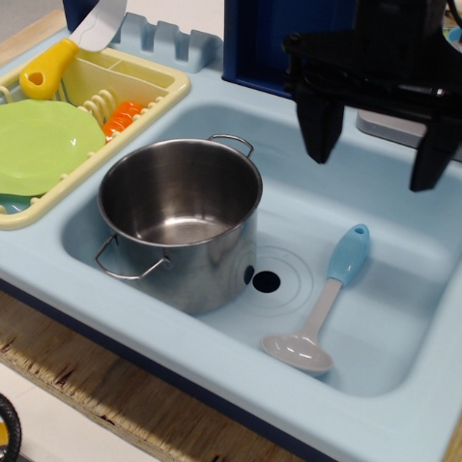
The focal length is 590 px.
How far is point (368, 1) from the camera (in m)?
0.234
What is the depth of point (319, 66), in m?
0.284
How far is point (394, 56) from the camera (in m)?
0.247
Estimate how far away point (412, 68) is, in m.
0.248
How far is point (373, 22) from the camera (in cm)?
24.0
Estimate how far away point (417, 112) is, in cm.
27.2
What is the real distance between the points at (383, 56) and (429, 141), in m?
0.047
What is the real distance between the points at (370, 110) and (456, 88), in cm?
4.5
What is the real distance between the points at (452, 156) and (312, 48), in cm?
8.1
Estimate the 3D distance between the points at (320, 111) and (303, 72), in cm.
2.0
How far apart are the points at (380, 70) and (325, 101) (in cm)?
3.5
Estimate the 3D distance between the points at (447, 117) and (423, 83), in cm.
1.9
